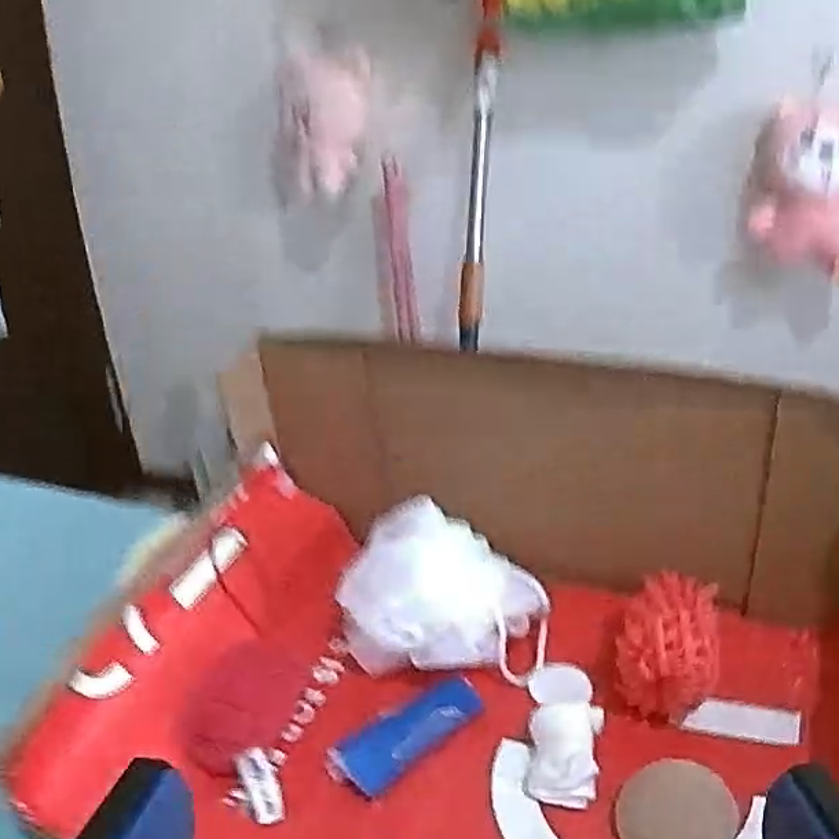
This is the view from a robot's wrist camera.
Input: What's the grasp width for the red pompom seen at <667, 633>, in inches? Number only.
Output: 1.9
Input: Could you estimate how far the red pompom seen at <667, 633> is from the camera, in inches? Number only.
Output: 14.4
